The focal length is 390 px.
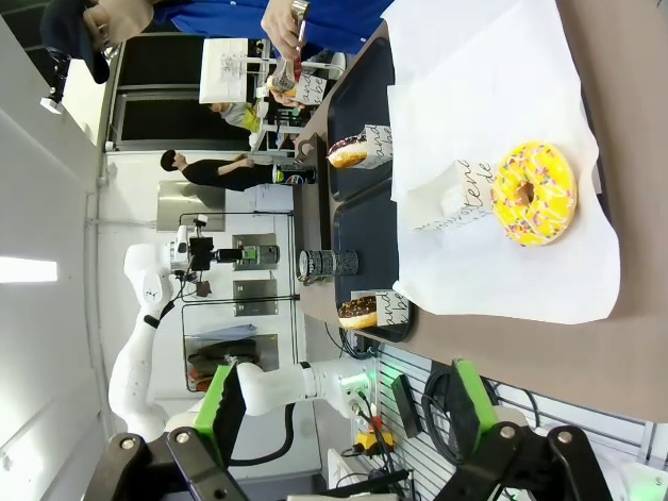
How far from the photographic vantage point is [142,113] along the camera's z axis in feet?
13.758

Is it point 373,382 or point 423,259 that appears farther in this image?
point 373,382

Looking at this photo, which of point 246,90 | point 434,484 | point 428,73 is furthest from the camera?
point 246,90

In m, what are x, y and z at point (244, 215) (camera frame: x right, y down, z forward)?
(-1.107, -0.435, 4.651)

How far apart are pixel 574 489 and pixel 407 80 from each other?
0.529m

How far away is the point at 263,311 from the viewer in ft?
15.433

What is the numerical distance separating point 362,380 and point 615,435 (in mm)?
781

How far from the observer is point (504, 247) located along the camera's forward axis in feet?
1.224

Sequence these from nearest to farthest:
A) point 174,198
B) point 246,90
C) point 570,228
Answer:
1. point 570,228
2. point 246,90
3. point 174,198

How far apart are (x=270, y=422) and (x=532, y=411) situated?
4376 mm

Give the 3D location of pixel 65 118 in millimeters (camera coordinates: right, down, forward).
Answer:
(-2708, -1346, 3060)

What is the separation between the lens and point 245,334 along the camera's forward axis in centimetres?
460.9

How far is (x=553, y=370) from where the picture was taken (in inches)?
12.50

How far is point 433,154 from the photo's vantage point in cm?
44.4

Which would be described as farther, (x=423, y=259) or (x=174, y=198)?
(x=174, y=198)

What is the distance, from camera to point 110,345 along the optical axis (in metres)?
3.987

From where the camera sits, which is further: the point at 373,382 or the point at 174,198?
the point at 174,198

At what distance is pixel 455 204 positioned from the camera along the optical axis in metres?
0.384

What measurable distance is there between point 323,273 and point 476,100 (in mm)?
470

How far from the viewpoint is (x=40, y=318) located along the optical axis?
2651 millimetres

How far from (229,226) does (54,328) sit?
2387 mm

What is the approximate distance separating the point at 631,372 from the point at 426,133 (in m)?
0.353

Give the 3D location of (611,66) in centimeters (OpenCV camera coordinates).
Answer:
(23.2, -15.6, 23.6)
